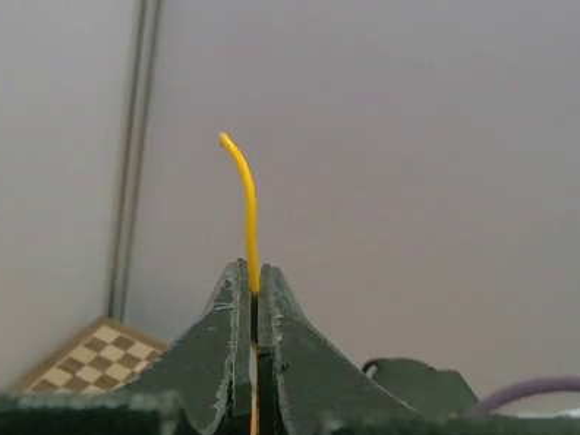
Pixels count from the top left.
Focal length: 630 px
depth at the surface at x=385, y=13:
0.798 m.
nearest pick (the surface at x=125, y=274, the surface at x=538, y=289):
The surface at x=538, y=289.
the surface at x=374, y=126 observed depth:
0.856 m.
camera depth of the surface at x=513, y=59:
0.776 m.
